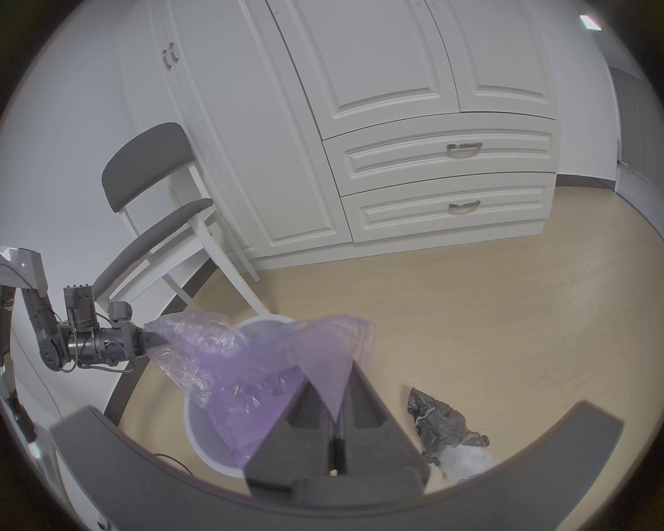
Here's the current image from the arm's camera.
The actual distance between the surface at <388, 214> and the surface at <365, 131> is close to 26.7cm.
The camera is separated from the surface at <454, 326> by 38.2cm.
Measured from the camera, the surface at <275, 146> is 48.1cm away.
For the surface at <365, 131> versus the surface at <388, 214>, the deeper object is the surface at <388, 214>.
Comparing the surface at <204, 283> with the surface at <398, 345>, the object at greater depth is the surface at <204, 283>.
